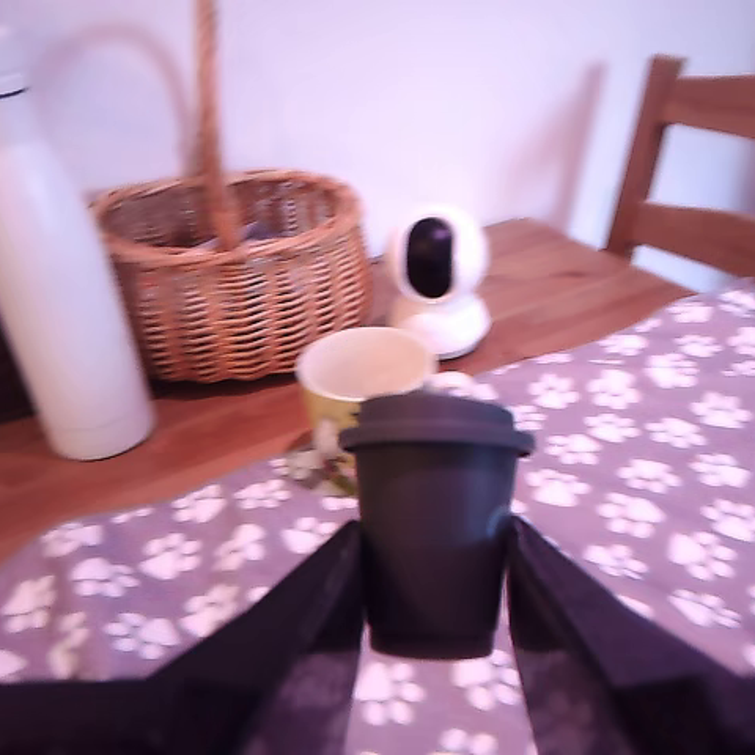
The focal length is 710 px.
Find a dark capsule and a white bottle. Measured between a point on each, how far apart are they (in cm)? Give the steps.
Dark capsule: pixel (433, 521), depth ≈ 11.3 cm
White bottle: pixel (44, 268), depth ≈ 39.4 cm
Difference across the image ≈ 21.5 cm
Depth difference = 39.4 - 11.3 = 28.1 cm
Distance = √(difference across the image² + depth difference²) = √(21.5² + 28.1²) = 35.4 cm
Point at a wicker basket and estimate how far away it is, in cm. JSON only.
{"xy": [233, 268], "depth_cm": 48.9}
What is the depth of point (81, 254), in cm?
40.6
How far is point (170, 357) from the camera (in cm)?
52.1
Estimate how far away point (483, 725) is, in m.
0.309
